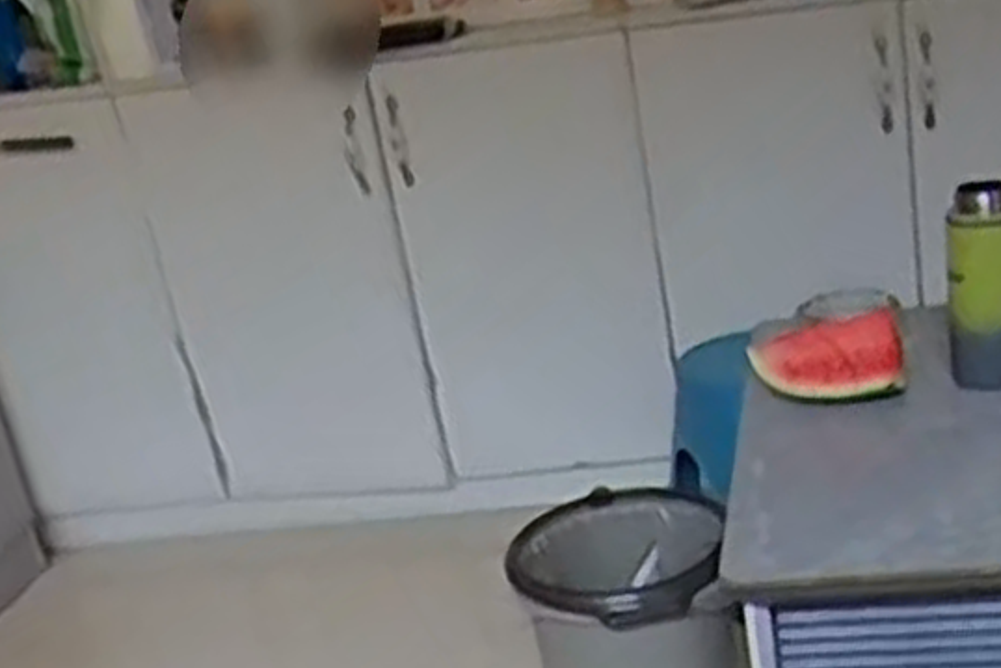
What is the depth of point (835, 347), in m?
1.40
